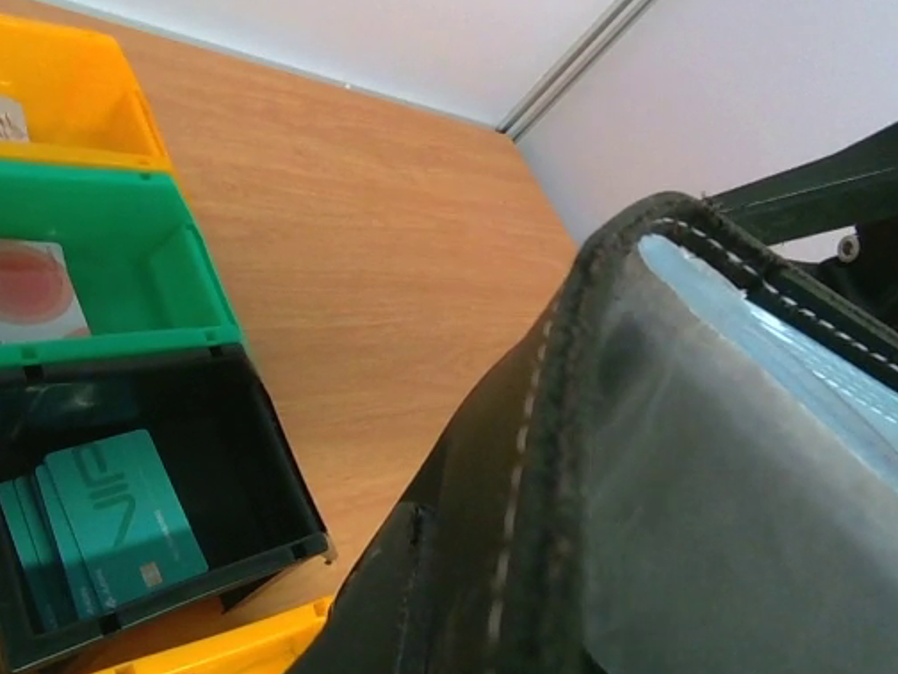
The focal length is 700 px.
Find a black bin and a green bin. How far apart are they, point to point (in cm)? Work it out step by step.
Black bin: pixel (262, 459), depth ≈ 40.2 cm
Green bin: pixel (148, 220), depth ≈ 43.3 cm
Difference in the image plane ≈ 16.2 cm
Depth difference = 43.3 - 40.2 = 3.1 cm
Straight-line distance = √(difference in the image plane² + depth difference²) = √(16.2² + 3.1²) = 16.5 cm
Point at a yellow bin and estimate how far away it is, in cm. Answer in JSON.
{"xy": [57, 75], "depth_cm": 45.8}
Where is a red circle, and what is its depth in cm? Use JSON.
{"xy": [8, 289], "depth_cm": 35.9}
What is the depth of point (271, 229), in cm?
57.1
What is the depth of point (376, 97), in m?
0.85
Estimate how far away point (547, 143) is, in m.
1.00
